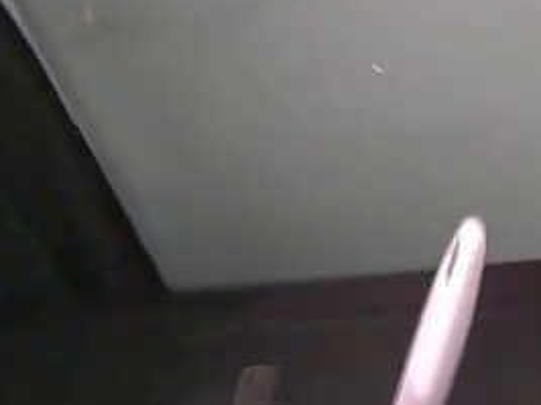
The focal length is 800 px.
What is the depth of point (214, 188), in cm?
97.3
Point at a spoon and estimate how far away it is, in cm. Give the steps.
Position in the image: (434, 334)
Edges: (397, 387), (444, 402)
Span in pixels = sqrt((444 - 397)**2 + (402 - 387)**2) = 49 px
True span ~ 1.2 cm
Distance = focal length * true span / span in pixels = 800 * 1.2 / 49 = 19.6 cm
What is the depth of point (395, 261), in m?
0.927
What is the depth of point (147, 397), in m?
0.489
